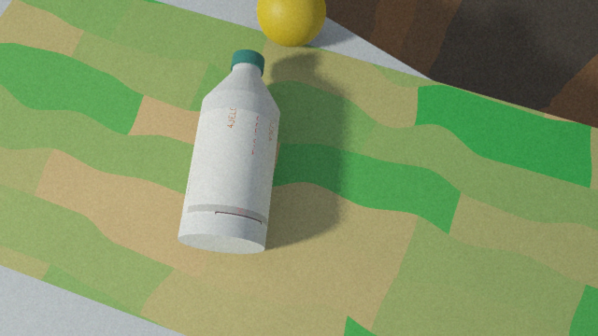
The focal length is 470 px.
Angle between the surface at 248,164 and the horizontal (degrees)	30
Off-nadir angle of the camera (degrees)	21
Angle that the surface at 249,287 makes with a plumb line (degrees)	90
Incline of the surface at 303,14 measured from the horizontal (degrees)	48
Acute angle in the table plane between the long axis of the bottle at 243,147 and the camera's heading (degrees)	5
